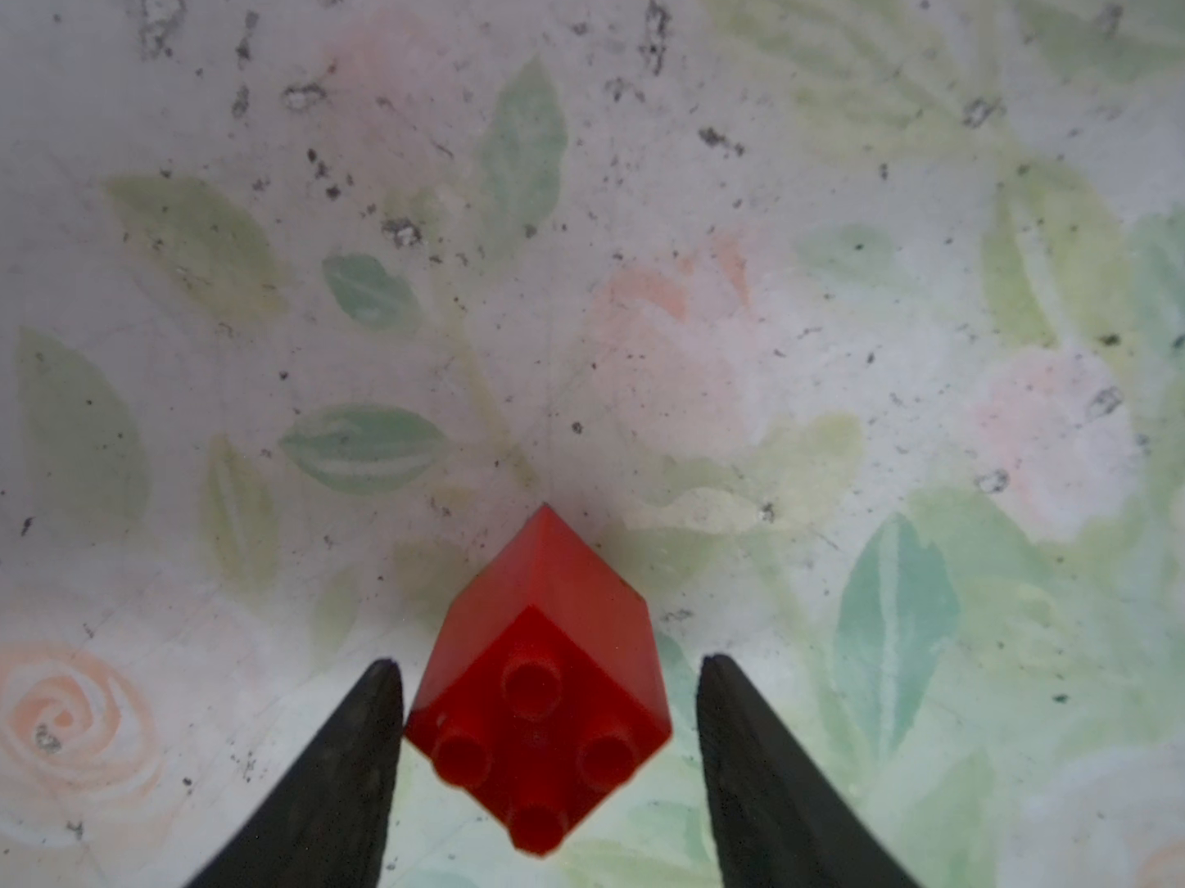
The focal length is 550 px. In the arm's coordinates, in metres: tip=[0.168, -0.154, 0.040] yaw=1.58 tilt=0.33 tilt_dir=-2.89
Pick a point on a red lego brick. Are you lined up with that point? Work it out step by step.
Red lego brick: at (537, 718)
Where the gripper would land: (557, 692)
Error right in the image ≈ -0.001 m
Error up in the image ≈ 0.006 m (measured in the arm's xy plane; from this camera angle, the point appears below the landing spot)
Image right, in the arm's axes = (cos(yaw), sin(yaw)) = (cos(1.58), sin(1.58)) = (-0.009, 1.000)
Image up, in the arm's axes = (-sin(yaw), cos(yaw)) = (-1.000, -0.009)
Move = error right * image right + error up * image up = -0.001 * (-0.009, 1.000) + 0.006 * (-1.000, -0.009) = (-0.006, -0.001) m
New position = tip + move = (0.168, -0.154) + (-0.006, -0.001) = (0.162, -0.155) m
Distance to move = sqrt((-0.006)^2 + (-0.001)^2) = 0.006 m
Lined up (within 0.02 m)? 0.006 < 0.02, so yes
